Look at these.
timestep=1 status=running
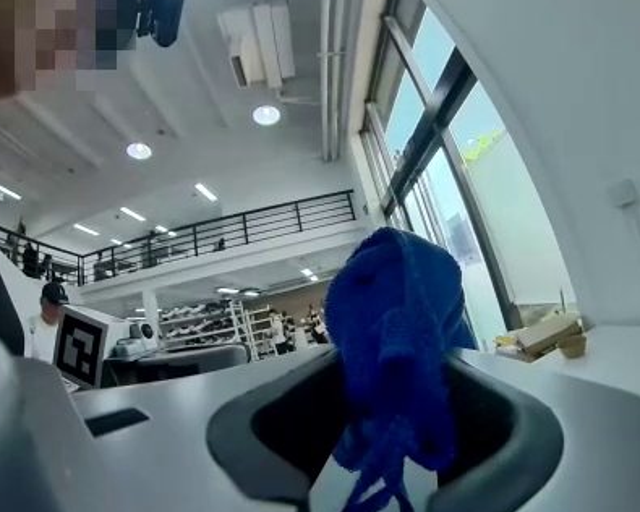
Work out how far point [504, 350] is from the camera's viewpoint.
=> 3.3 ft
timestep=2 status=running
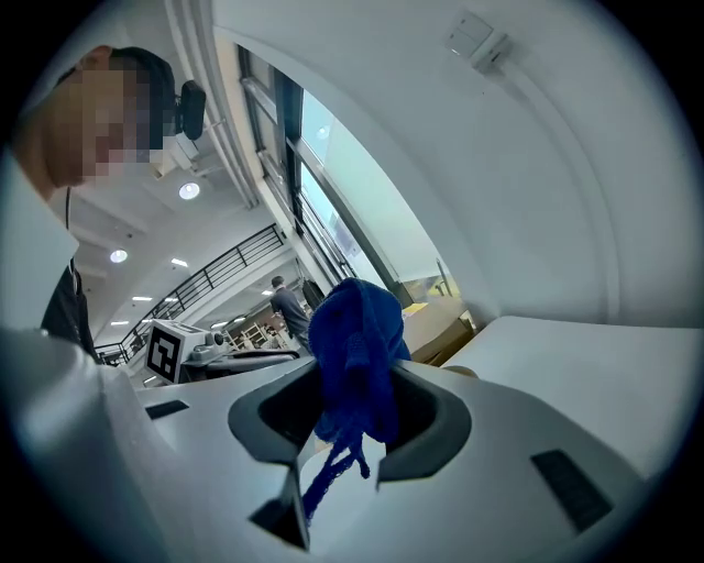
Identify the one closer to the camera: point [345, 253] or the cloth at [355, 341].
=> the cloth at [355, 341]
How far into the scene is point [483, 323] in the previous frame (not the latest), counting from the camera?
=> 6.7 ft
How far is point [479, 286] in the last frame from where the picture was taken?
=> 1.2 ft
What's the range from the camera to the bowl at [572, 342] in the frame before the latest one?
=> 1.9 ft
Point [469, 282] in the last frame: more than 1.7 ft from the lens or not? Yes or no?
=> no
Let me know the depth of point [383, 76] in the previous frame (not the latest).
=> 10.5 ft
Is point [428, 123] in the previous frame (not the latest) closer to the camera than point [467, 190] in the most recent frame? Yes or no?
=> no
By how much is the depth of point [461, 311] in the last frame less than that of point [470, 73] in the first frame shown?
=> 2.9 ft
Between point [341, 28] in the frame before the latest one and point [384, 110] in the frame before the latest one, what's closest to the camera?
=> point [341, 28] in the frame before the latest one
